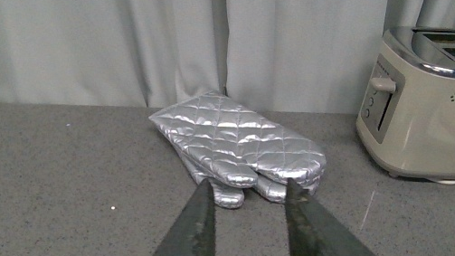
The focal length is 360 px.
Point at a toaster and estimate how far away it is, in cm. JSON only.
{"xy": [428, 118], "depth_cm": 46.3}
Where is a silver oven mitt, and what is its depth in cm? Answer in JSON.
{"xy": [226, 144], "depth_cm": 54.1}
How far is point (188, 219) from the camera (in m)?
0.08
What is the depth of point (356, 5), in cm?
57.0
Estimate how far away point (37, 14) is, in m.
0.60
